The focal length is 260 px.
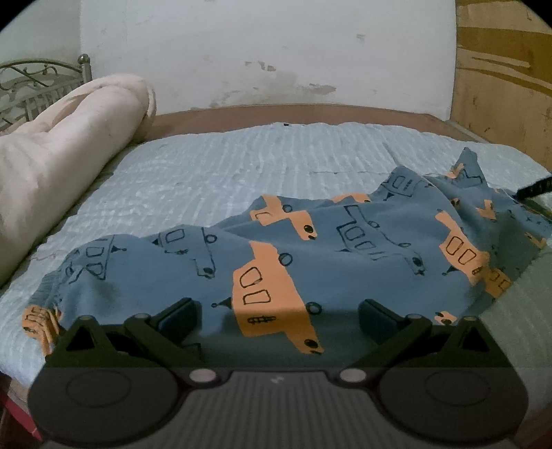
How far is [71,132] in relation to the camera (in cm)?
31.4

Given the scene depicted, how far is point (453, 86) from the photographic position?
104.3 centimetres

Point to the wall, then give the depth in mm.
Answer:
(259, 52), 1078 mm

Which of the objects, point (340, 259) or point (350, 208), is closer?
point (340, 259)

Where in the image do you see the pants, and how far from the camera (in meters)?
(311, 249), 0.185 meters

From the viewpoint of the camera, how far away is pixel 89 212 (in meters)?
0.315

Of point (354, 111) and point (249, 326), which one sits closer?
point (249, 326)

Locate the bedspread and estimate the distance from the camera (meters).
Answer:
(242, 166), 0.393 meters

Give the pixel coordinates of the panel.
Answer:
(500,86)

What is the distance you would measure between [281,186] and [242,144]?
0.669 feet

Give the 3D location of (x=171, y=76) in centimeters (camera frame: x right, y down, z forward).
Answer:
(-62.0, -93.3, 115.0)

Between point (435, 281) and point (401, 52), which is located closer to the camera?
point (435, 281)

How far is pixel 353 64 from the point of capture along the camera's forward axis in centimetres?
108.6

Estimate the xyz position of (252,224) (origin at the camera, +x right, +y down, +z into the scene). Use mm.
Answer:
(-25, -14, 226)

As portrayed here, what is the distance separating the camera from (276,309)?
145 mm

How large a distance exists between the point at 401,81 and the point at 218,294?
149.8 cm

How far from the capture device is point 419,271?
0.543ft

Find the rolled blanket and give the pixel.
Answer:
(69,138)

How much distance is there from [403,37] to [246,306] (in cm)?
154.4

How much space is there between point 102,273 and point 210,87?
1386 millimetres

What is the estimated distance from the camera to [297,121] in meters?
0.863

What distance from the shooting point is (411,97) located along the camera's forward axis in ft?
3.778
